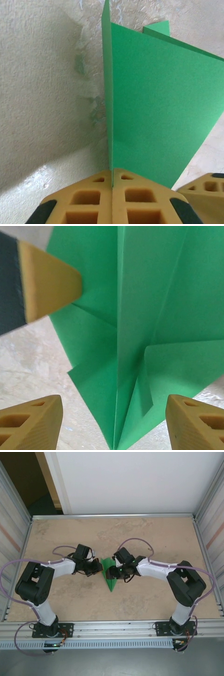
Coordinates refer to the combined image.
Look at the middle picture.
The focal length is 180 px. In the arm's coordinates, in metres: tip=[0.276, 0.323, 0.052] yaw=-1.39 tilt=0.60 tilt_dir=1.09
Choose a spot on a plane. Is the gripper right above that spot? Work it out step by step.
Plane: at (151, 305)
Where the gripper would land: (134, 386)
Gap right in the image ≈ 0.010 m
Gap up in the image ≈ 0.051 m
Image right, in the arm's axes = (cos(yaw), sin(yaw)) = (cos(-1.39), sin(-1.39)) = (0.180, -0.984)
Image up, in the arm's axes = (-sin(yaw), cos(yaw)) = (0.984, 0.180)
Move = gap right · image right + gap up · image up = 0.010 · (0.180, -0.984) + 0.051 · (0.984, 0.180) = (0.052, -0.001) m
Goal = tip + move = (0.276, 0.323) + (0.052, -0.001) = (0.328, 0.322) m
Length of the move = √(0.052² + (-0.001)²) = 0.052 m
Lined up (within 0.02 m)? 0.052 ≥ 0.02, so no
